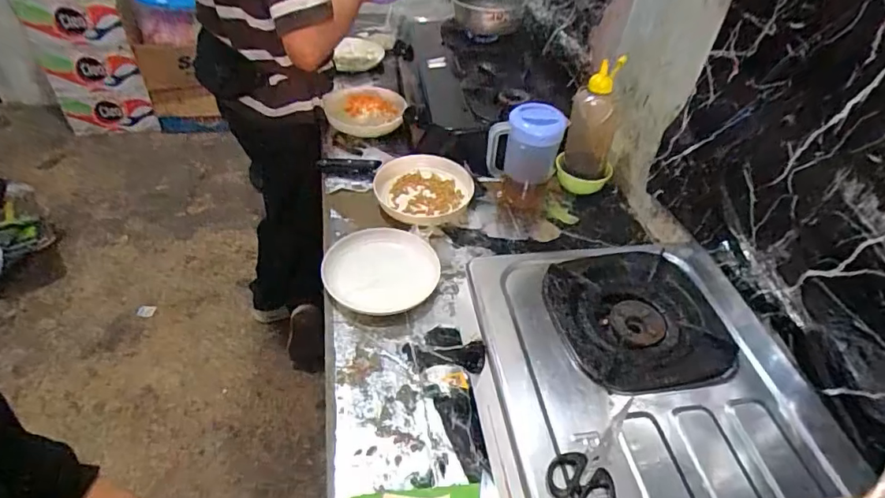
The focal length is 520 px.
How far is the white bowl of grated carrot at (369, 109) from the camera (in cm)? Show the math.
Opposite edges: (322, 105), (407, 105)
True span ≈ 19.2 cm
Span in pixels = 407 - 322 = 85 px
Depth = focal length × true span / span in pixels = 520 × 19.2 / 85 = 117.5 cm
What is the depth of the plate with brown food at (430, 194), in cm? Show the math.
Opposite edges: (373, 188), (475, 188)
True span ≈ 19.5 cm
Span in pixels = 475 - 373 = 102 px
Depth = focal length × true span / span in pixels = 520 × 19.5 / 102 = 99.4 cm
